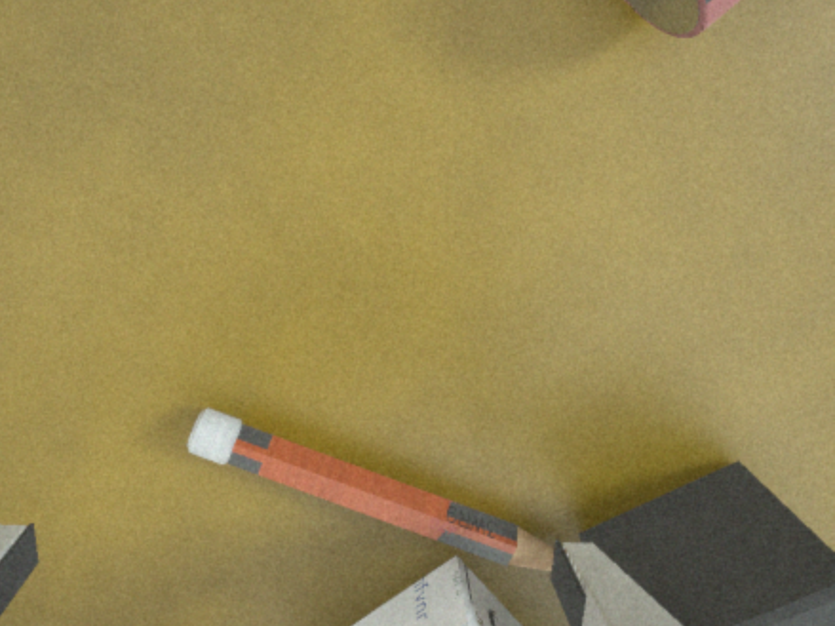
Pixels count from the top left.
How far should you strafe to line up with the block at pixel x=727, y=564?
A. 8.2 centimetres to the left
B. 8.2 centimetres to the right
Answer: B.
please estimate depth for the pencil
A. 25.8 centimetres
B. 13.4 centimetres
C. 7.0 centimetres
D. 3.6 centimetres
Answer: B.
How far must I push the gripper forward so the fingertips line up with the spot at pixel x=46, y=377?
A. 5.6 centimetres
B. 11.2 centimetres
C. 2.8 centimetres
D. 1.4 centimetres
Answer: C.
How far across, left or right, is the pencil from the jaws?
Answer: 1.4 centimetres to the right.
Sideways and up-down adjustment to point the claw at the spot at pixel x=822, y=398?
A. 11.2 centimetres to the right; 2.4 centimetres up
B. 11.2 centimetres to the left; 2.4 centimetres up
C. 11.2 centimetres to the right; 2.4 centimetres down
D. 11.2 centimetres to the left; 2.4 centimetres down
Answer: A.
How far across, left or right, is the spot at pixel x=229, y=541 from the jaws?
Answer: 1.9 centimetres to the left.
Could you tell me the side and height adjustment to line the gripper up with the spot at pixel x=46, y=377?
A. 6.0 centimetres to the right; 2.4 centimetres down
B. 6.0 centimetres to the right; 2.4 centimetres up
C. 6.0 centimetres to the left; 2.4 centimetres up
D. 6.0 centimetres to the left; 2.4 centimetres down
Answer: C.
